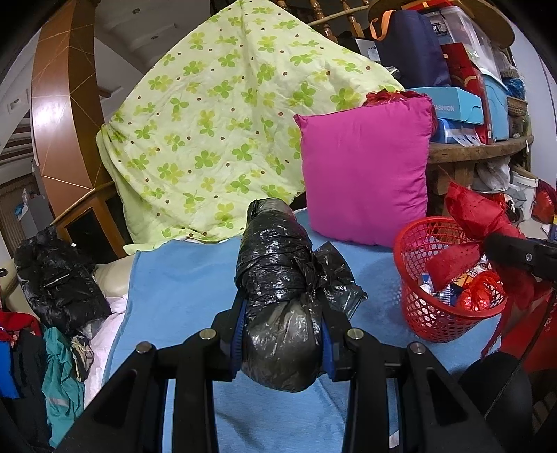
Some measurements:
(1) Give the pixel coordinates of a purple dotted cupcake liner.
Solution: I don't see a purple dotted cupcake liner.
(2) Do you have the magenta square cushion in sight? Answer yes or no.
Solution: Yes
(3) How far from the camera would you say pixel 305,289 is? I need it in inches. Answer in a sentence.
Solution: Seen from the camera, pixel 305,289 lies at a depth of 4.1 inches.
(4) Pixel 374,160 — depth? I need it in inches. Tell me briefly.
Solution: The scene depth at pixel 374,160 is 16.5 inches.
